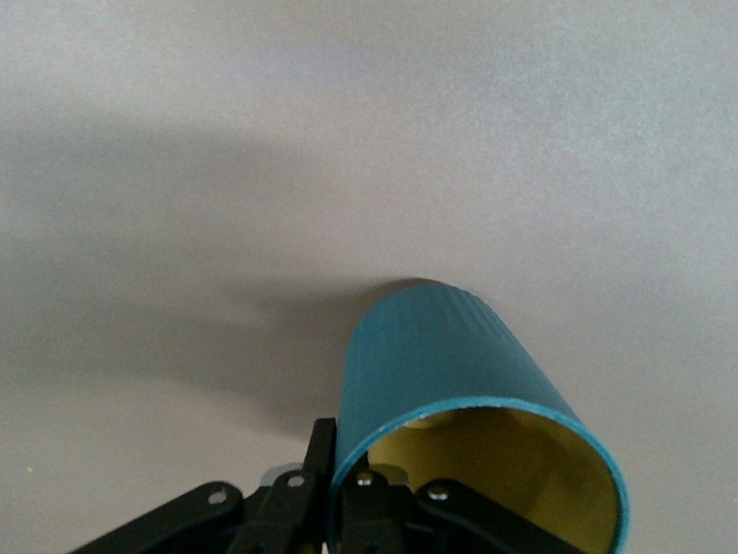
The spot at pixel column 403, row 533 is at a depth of 10.0 cm.
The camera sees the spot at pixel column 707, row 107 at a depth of 18.0 cm.
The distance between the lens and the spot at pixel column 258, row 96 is 17.8 cm.
